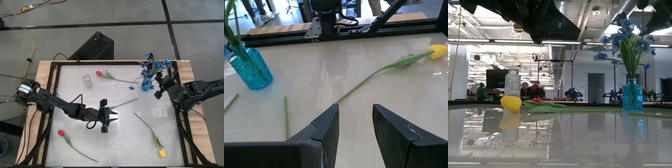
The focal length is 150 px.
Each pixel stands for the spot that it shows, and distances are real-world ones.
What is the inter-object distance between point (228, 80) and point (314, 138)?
46.3cm

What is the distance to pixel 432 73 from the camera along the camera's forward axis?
33.5 cm

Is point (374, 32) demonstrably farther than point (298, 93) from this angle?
Yes

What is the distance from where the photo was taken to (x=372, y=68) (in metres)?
0.377

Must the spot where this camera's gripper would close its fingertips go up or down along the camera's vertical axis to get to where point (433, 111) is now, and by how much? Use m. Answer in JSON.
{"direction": "down", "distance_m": 0.029}

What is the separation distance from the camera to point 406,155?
60 millimetres

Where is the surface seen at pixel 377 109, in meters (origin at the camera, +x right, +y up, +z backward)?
(0.026, -0.016, -0.093)

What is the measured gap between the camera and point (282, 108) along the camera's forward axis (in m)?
0.323

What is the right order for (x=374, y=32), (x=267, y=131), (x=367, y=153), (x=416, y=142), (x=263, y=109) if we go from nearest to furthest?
(x=416, y=142) < (x=367, y=153) < (x=267, y=131) < (x=263, y=109) < (x=374, y=32)

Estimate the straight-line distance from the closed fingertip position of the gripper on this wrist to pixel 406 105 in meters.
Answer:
0.212

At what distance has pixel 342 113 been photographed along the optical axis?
29.1 cm

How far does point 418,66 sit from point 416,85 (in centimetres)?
6.8

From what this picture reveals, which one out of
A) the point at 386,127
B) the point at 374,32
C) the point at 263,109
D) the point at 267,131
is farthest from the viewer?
the point at 374,32

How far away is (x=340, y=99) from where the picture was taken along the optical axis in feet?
1.036

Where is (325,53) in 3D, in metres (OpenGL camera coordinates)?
(-0.031, 0.092, -0.457)

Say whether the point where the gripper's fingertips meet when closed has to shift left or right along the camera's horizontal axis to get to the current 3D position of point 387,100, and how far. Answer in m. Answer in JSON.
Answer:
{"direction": "right", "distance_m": 0.088}

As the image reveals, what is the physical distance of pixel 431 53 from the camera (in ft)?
1.105

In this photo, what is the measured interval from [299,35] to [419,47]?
1.309ft

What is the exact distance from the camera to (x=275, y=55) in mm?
489

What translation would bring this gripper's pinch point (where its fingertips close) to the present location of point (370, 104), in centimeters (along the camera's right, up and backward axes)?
(5.4, -2.0, -18.9)

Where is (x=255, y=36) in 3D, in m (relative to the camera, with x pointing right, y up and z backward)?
(-0.304, 0.179, -0.580)

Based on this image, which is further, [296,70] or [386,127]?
[296,70]

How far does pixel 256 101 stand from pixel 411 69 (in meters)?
0.367

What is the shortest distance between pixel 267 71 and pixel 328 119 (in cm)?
34.9

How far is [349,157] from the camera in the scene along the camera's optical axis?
0.754 feet

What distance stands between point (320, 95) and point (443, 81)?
0.266 metres

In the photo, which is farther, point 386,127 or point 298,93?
point 298,93
